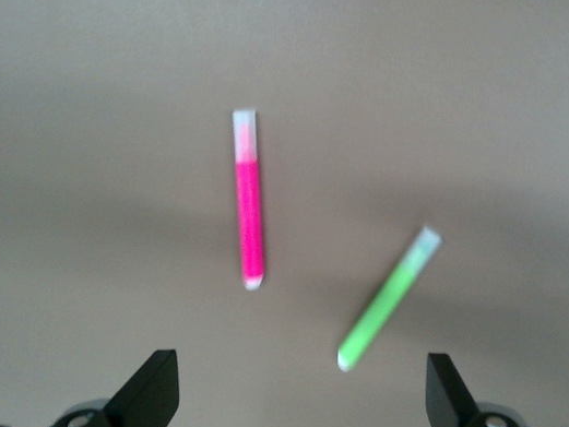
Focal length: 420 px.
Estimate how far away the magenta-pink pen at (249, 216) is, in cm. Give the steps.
Physical size ≈ 13.5 cm
Edges: (243, 110), (254, 289)
Size in the image = sqrt((254 - 243)^2 + (289 - 110)^2) = 179 px
Depth = focal length * physical size / size in the image = 420 * 13.5 / 179 = 31.7 cm
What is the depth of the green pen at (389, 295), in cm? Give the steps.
Physical size ≈ 13.7 cm
Edges: (339, 367), (435, 231)
Size in the image = sqrt((435 - 339)^2 + (367 - 231)^2) = 166 px
Depth = focal length * physical size / size in the image = 420 * 13.7 / 166 = 34.7 cm
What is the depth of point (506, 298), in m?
0.332
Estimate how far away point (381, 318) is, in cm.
33.0
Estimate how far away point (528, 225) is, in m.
0.315
